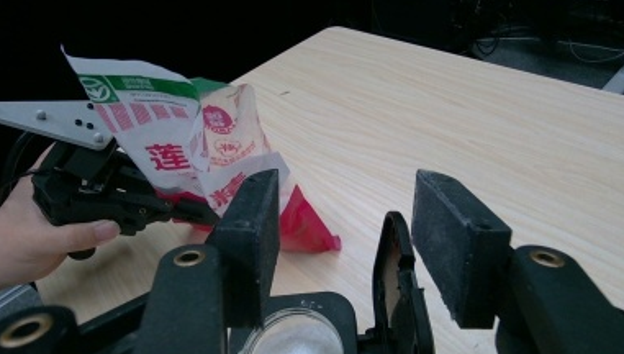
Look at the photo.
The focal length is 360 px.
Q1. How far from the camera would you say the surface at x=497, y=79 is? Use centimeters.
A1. 47.6

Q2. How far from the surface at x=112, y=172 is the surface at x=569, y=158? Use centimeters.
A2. 43.0

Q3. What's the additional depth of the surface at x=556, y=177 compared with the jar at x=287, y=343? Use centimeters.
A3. 13.7

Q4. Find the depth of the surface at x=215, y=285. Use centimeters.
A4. 6.0

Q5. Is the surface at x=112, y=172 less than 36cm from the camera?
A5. Yep.

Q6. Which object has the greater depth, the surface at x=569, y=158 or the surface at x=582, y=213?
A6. surface at x=569, y=158

